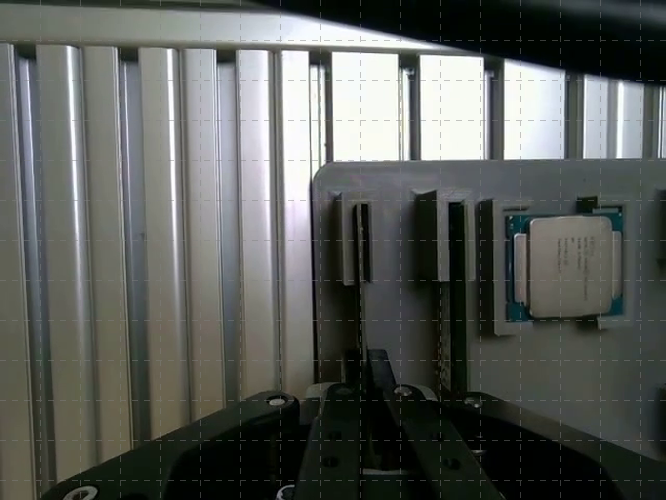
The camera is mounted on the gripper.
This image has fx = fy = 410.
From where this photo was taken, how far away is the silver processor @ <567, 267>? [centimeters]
I'd estimate 16.7 centimetres.
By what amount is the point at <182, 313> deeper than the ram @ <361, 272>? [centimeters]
About 2.4 centimetres.
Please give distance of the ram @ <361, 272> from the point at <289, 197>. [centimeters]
Close to 5.0 centimetres.
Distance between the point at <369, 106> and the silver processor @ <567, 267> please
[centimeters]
Straight line: 10.7 centimetres.
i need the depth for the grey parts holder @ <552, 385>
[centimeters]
18.4 centimetres or so.
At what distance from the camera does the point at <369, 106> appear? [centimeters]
Maybe 18.0 centimetres.
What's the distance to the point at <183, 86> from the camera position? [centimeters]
17.3 centimetres or so.
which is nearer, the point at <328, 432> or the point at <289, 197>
the point at <328, 432>
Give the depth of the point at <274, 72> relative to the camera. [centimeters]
Depth: 17.7 centimetres.
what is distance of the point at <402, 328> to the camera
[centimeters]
It's about 17.6 centimetres away.
